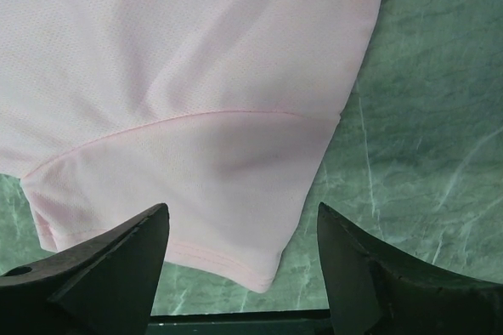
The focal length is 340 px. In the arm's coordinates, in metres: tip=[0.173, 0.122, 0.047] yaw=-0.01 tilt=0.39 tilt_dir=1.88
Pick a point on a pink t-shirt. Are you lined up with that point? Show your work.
Pink t-shirt: pixel (189, 90)
Going straight down, the gripper lands at: (253, 170)
Offset right in the image ≈ -0.032 m
Offset up in the image ≈ 0.044 m
Image right, in the arm's axes = (cos(yaw), sin(yaw)) = (cos(-0.01), sin(-0.01)) = (1.000, -0.010)
Image up, in the arm's axes = (-sin(yaw), cos(yaw)) = (0.010, 1.000)
Move = offset right × image right + offset up × image up = -0.032 × (1.000, -0.010) + 0.044 × (0.010, 1.000) = (-0.032, 0.044) m
Goal = tip + move = (0.173, 0.122) + (-0.032, 0.044) = (0.141, 0.166) m
Distance to move = √((-0.032)² + 0.044²) = 0.054 m
Lined up (within 0.02 m)? 0.054 ≥ 0.02, so no
